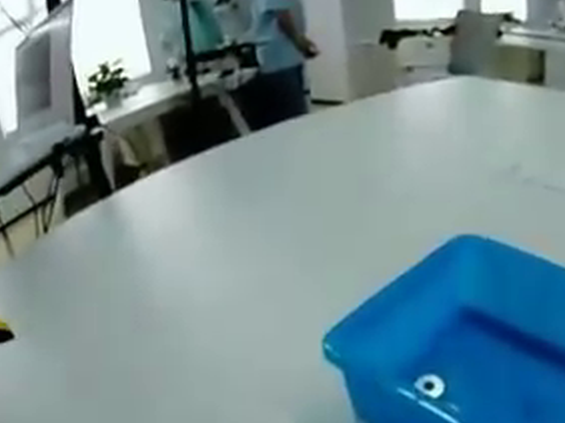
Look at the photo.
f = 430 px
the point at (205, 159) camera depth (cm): 71
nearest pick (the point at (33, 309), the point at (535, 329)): point at (535, 329)
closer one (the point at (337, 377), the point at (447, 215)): point at (337, 377)
